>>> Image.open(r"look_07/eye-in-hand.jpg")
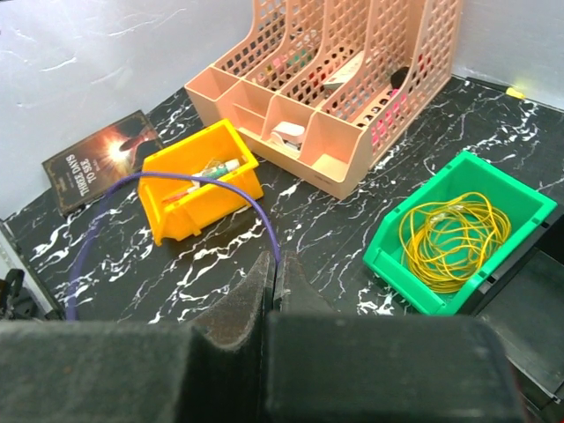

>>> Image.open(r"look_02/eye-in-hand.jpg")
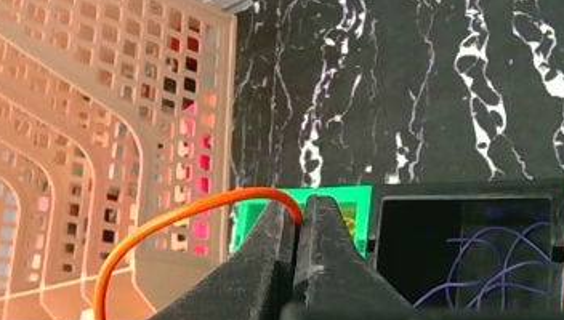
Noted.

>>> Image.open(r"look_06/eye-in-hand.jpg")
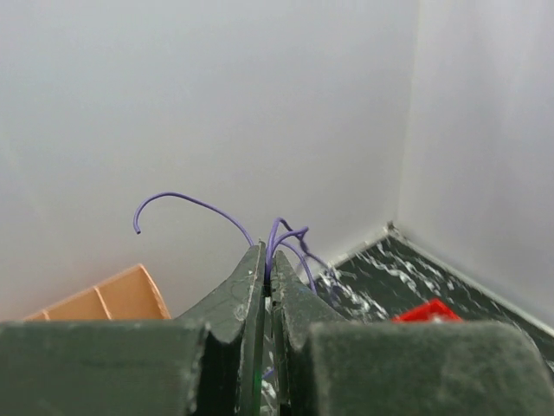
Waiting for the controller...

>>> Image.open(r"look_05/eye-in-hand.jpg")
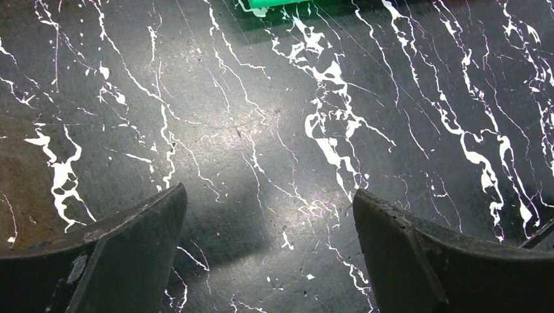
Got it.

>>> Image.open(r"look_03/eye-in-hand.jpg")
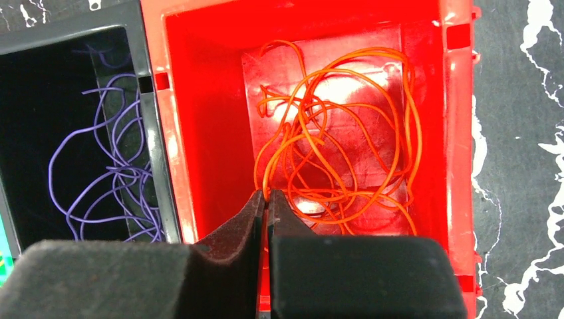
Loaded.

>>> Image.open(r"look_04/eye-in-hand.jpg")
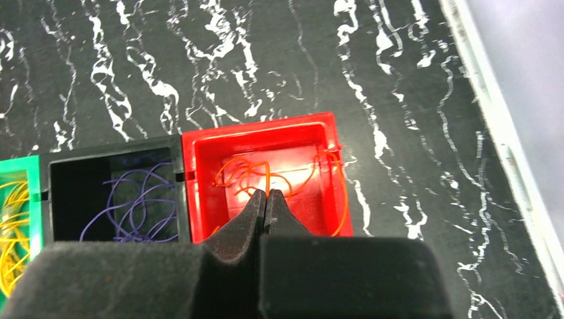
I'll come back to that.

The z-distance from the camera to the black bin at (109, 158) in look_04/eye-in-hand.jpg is 23.9 cm.
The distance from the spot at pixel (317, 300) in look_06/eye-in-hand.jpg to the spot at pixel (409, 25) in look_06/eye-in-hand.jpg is 89.2 cm.
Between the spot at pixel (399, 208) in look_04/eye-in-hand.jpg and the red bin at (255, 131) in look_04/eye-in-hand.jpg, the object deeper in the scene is the spot at pixel (399, 208) in look_04/eye-in-hand.jpg.
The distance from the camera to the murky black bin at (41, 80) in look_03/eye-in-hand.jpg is 18.0 cm.
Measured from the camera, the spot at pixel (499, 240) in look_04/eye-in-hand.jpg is 28.0 cm away.
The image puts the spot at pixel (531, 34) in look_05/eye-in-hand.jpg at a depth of 33.1 cm.
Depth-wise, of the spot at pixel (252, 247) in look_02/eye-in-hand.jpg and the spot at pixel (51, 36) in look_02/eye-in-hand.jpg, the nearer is the spot at pixel (252, 247) in look_02/eye-in-hand.jpg.
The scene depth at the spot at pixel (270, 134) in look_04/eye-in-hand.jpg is 23.7 cm.
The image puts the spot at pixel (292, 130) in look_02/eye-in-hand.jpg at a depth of 58.6 cm.
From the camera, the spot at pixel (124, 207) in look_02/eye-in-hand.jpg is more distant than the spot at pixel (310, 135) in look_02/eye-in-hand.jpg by 8.5 cm.
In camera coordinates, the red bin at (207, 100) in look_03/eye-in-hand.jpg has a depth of 14.3 cm.
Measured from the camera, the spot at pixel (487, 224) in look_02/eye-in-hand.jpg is 41.5 cm away.
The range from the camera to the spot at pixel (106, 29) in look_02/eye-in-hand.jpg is 58.9 cm.
